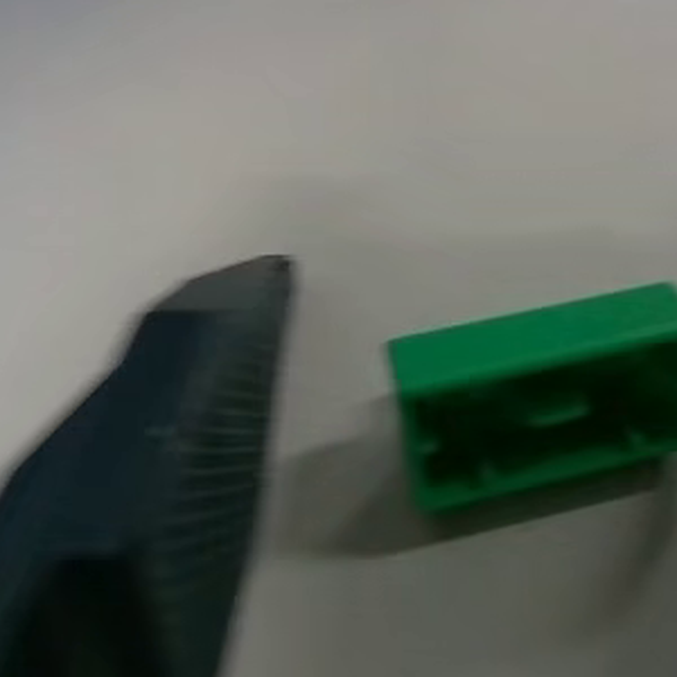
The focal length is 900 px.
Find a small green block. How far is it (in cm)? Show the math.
Location: (583, 387)
Edges: (539, 310), (575, 478)
Size in pixels = sqrt((575 - 539)**2 + (478 - 310)**2) = 172 px
True size ~ 1.8 cm
Distance from the camera = focal length * true size / size in pixels = 900 * 1.8 / 172 = 9.4 cm
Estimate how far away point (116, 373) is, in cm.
7.1
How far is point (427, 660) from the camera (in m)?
0.085
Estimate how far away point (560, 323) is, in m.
0.091
